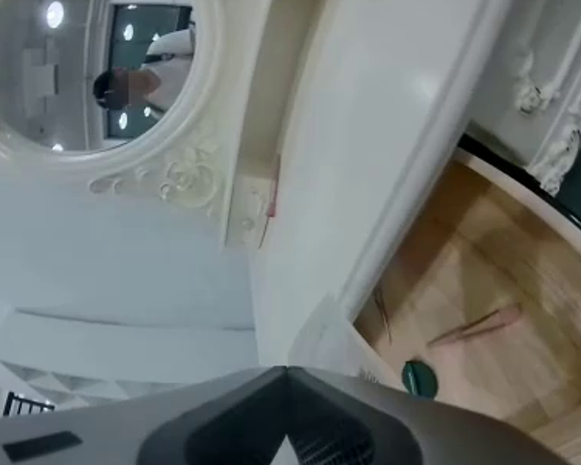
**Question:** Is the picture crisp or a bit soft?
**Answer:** It is a bit soft and blurry, with little fine detail visible.

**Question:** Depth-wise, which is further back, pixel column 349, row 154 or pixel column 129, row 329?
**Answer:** pixel column 129, row 329

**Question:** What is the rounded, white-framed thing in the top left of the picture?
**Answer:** A mirror

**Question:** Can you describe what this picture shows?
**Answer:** A sideways view of a white dressing table with an ornate mirror and an open wooden-bottomed drawer holding a few small items, with part of a gripper along the bottom edge.

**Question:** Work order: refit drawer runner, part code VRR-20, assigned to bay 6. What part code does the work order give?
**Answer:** VRR-20

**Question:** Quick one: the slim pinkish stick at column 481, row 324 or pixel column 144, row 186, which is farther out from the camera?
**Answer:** pixel column 144, row 186

